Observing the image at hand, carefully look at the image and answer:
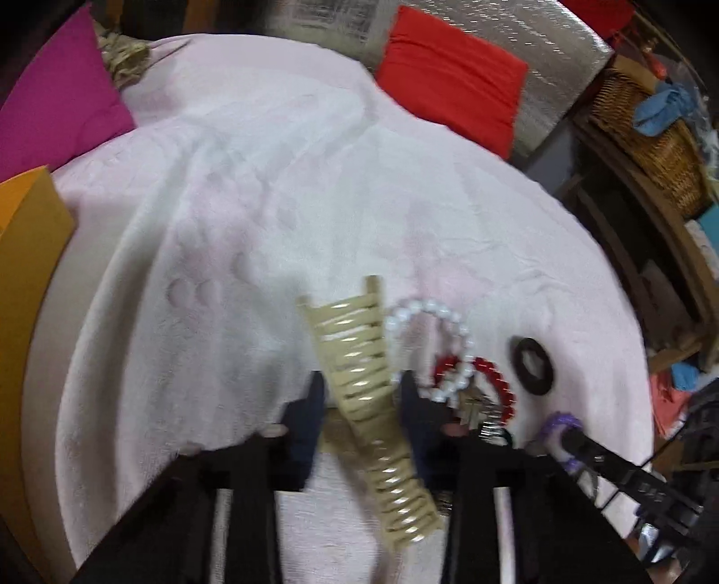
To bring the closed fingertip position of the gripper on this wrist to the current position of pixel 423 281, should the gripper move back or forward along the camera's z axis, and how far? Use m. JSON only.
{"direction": "forward", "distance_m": 0.047}

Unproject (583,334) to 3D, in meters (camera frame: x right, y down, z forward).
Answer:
(0.249, 0.028, 0.230)

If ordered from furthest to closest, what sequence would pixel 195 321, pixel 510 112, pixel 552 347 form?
pixel 510 112, pixel 552 347, pixel 195 321

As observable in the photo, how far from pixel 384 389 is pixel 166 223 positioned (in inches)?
6.33

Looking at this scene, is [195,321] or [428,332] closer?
[195,321]

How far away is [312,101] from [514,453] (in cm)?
39.2

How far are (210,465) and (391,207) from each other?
0.21m

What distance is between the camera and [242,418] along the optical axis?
0.11 m

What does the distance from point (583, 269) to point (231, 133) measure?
499 millimetres

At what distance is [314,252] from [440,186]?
0.590 ft

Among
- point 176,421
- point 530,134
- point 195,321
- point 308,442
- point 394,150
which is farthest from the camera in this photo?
point 530,134

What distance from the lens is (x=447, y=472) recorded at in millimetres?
65

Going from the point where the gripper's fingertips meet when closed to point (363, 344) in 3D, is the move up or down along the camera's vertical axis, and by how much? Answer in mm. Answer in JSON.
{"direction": "up", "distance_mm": 22}

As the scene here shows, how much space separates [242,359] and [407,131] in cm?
38.2

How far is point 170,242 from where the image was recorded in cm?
13.4

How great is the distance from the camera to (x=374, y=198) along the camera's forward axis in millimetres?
215

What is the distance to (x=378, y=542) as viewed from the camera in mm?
97

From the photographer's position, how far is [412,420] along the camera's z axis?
0.08 meters

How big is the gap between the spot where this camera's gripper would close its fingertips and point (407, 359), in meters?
0.03

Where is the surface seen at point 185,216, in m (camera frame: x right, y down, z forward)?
(-0.112, -0.059, 0.145)

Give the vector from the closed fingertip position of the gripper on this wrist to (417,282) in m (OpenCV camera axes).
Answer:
(0.038, -0.051, 0.046)

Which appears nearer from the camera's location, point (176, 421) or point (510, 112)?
point (176, 421)

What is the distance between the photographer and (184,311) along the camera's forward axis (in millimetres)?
123

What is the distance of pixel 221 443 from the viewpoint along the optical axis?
0.335 ft

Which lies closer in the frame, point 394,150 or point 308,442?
point 308,442

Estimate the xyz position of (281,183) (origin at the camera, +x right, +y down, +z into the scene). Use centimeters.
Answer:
(-6.0, -9.6, 19.1)

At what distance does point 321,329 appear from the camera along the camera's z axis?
8.8cm
